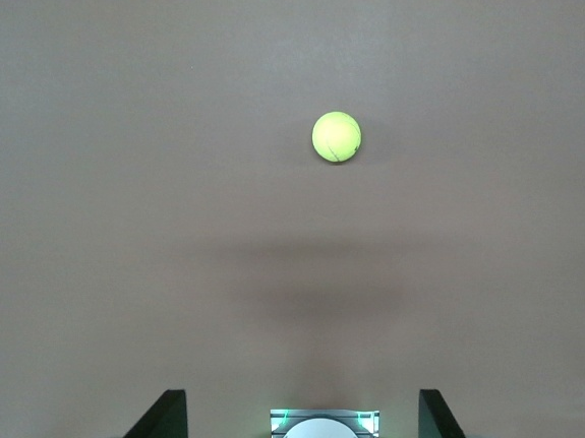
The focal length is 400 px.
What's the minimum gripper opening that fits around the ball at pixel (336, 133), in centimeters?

6.3

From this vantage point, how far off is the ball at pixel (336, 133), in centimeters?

51.3

